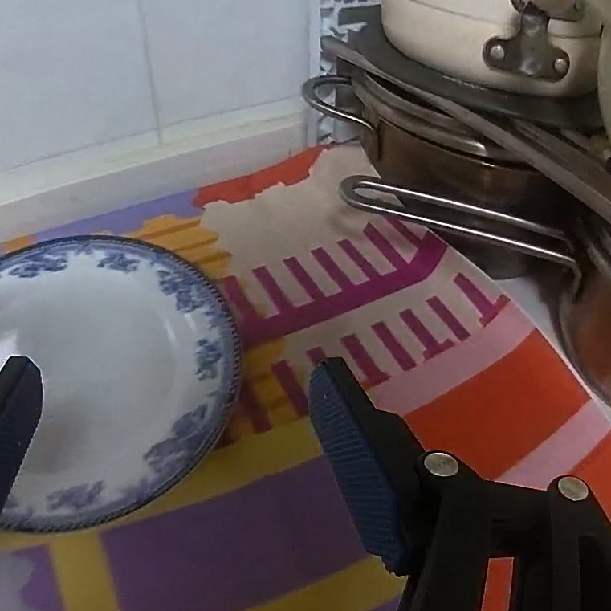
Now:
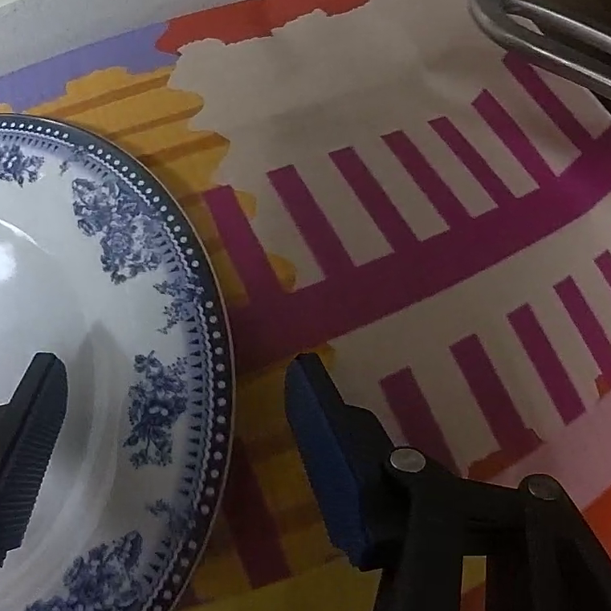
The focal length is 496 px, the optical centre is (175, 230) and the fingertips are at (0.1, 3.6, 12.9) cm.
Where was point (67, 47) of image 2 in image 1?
[142, 200]
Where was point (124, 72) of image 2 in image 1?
[174, 217]
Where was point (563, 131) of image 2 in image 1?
[409, 240]
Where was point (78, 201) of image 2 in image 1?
[161, 280]
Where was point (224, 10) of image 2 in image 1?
[229, 182]
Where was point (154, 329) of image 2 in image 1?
[205, 329]
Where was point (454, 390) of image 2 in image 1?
[343, 355]
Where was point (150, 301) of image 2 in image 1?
[202, 319]
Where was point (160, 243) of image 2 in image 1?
[205, 296]
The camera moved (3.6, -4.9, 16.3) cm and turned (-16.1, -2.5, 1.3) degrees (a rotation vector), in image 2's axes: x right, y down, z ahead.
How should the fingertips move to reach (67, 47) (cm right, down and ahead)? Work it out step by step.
Match in image 1: (142, 200)
Lens distortion: too large to triangulate
Estimated depth ≈ 20.7 cm
Right of the camera ≈ -4.8 cm
Down from the camera ≈ -8.1 cm
From the fingertips = (right, down, depth) - fingertips = (-4.8, -8.1, 20.7) - (0.1, 3.6, 12.9) = (-4.9, -11.7, 7.8) cm
Between the fingers? no
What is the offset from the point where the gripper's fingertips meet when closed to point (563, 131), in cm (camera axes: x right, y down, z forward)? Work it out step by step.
Match in image 1: (409, 240)
Lens distortion: too large to triangulate
Estimated depth ≈ 13.3 cm
Right of the camera ≈ 13.7 cm
Down from the camera ≈ -3.5 cm
From the fingertips = (right, down, depth) - fingertips = (13.7, -3.5, 13.3) - (0.1, 3.6, 12.9) = (13.6, -7.1, 0.4) cm
Between the fingers? no
